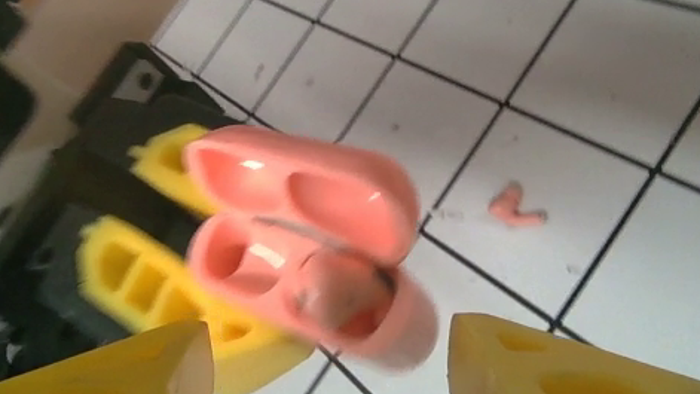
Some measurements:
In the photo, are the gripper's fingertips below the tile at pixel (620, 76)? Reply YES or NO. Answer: YES
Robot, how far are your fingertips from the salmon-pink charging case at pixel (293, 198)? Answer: about 37 millimetres
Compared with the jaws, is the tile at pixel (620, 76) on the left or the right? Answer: right
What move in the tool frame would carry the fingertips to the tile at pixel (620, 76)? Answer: right 182 millimetres / down 55 millimetres / forward 263 millimetres
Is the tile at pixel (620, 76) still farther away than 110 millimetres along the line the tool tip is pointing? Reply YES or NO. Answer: YES
